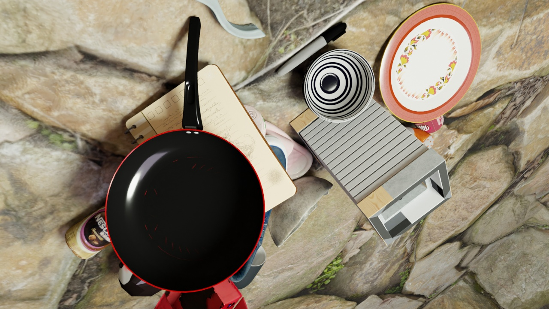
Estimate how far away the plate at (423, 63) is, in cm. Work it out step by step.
Opposite edges: (432, 4), (431, 120)
Actual size ~ 22.7 cm
Apparent size = sqrt((432 - 431)**2 + (120 - 4)**2) = 116 px
Focal length ~ 390 px
Distance from the camera = focal length * actual size / apparent size = 390 * 22.7 / 116 = 76.3 cm
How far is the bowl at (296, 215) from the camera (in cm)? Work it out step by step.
Opposite edges: (326, 179), (274, 243)
Actual size ~ 17.6 cm
Apparent size = sqrt((326 - 274)**2 + (243 - 179)**2) = 82 px
Distance from the camera = focal length * actual size / apparent size = 390 * 17.6 / 82 = 83.7 cm
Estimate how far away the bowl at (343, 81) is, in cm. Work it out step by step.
Opposite edges: (339, 49), (339, 122)
Actual size ~ 12.6 cm
Apparent size = 122 - 49 = 73 px
Distance from the camera = focal length * actual size / apparent size = 390 * 12.6 / 73 = 67.3 cm
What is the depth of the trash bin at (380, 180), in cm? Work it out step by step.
Opposite edges: (307, 108), (407, 230)
Actual size ~ 28.8 cm
Apparent size = sqrt((407 - 307)**2 + (230 - 108)**2) = 158 px
Distance from the camera = focal length * actual size / apparent size = 390 * 28.8 / 158 = 71.1 cm
